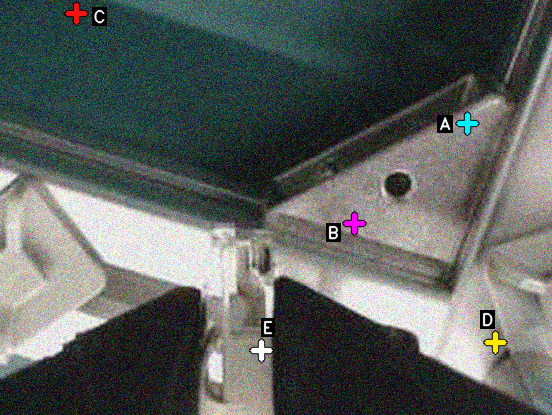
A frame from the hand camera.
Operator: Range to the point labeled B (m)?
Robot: About 0.200 metres.
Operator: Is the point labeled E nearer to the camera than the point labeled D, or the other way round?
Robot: The point labeled E.
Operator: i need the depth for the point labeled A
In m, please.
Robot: About 0.195 metres.
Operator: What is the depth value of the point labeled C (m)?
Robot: About 0.218 metres.
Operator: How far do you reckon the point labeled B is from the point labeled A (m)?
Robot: About 0.022 metres.
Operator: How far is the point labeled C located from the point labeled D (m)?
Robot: About 0.086 metres.
